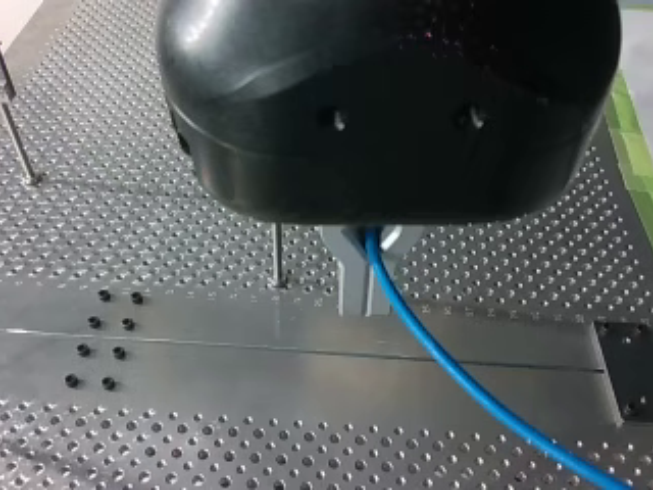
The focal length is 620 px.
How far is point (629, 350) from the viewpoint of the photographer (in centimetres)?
55.1

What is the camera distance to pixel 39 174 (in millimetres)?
683

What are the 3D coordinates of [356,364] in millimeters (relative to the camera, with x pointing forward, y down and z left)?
(530, 103, -25)

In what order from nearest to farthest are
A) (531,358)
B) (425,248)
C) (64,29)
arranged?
(531,358) < (425,248) < (64,29)

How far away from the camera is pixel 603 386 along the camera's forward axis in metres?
0.527

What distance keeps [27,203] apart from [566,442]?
1.851 feet

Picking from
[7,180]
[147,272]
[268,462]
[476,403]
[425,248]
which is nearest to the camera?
[268,462]

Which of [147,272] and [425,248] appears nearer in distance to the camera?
[147,272]

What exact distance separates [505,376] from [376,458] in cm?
13.7

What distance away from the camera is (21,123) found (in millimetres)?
745

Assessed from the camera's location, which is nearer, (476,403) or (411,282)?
(476,403)

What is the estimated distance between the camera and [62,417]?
0.484 metres

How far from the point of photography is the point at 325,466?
46.6 centimetres

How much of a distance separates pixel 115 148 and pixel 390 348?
0.404 m

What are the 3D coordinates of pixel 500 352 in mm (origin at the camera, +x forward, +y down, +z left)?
(546, 94, -153)

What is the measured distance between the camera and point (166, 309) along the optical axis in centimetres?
56.2

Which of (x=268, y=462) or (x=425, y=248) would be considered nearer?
(x=268, y=462)

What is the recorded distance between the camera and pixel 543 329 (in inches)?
22.26

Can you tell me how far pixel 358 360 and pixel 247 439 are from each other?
0.117 m

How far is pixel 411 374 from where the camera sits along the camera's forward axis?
52.6cm

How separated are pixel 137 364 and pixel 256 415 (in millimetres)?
113

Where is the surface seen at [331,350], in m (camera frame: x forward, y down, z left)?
(0.540, 0.092, -0.004)

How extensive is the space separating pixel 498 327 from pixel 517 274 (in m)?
0.071
